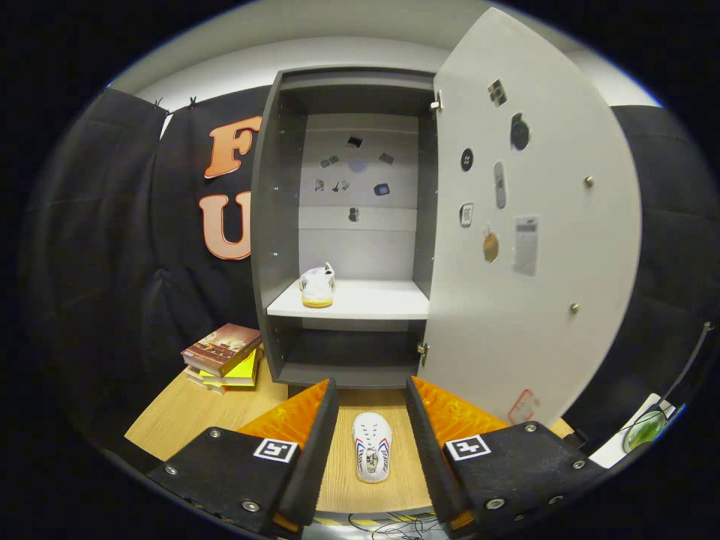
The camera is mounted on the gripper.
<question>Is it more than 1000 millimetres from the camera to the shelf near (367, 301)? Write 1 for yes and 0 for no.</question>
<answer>0</answer>
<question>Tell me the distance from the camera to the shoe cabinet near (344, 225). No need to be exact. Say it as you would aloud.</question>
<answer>six hundred ninety-one millimetres</answer>
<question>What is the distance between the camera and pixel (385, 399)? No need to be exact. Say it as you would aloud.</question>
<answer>five hundred thirty-six millimetres</answer>
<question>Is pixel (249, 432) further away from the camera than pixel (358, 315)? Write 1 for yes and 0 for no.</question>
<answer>0</answer>
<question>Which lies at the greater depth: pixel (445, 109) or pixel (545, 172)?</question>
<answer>pixel (445, 109)</answer>
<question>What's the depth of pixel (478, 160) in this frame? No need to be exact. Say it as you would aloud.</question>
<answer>two hundred fifty-eight millimetres</answer>
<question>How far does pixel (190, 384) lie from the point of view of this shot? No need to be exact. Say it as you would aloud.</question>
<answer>five hundred two millimetres</answer>
